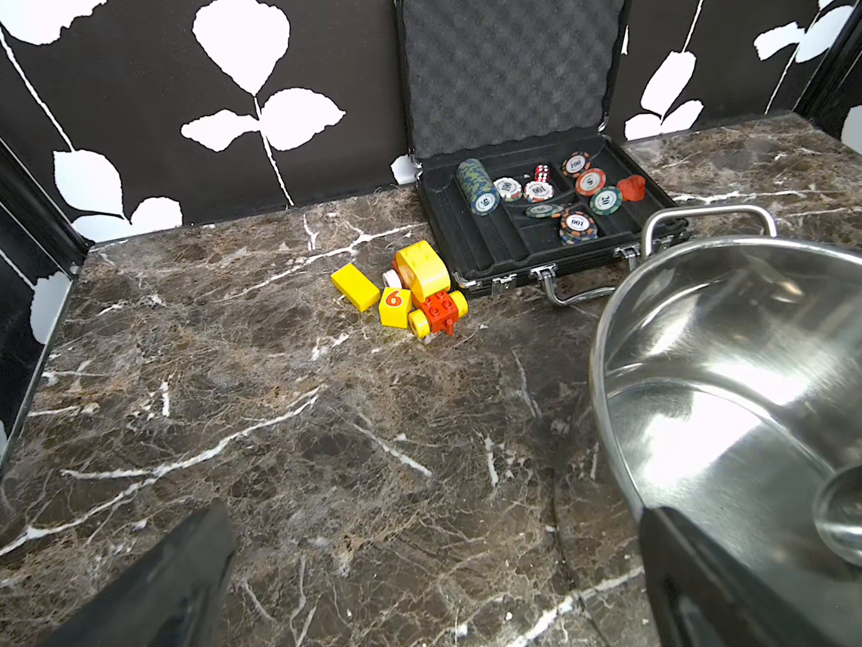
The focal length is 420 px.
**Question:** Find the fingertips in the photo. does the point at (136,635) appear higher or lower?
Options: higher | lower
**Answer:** lower

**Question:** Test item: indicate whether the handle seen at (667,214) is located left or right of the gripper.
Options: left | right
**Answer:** right

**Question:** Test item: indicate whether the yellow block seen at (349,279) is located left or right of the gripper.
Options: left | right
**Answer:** left

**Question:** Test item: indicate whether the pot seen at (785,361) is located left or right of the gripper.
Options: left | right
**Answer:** right

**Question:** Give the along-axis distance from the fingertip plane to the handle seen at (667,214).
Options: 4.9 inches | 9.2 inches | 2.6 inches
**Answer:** 9.2 inches

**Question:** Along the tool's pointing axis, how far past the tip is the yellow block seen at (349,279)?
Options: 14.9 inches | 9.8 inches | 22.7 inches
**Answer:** 14.9 inches

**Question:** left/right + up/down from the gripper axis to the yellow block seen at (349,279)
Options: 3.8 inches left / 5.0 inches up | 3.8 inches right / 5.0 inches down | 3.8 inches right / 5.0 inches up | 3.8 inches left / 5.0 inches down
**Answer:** 3.8 inches left / 5.0 inches down

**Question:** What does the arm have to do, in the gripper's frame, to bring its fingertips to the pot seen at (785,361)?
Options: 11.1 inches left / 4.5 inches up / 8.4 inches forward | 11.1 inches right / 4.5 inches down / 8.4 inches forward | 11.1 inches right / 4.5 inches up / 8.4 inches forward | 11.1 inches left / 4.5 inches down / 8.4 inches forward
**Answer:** 11.1 inches right / 4.5 inches down / 8.4 inches forward

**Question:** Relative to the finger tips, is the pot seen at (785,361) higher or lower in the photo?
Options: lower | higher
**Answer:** higher

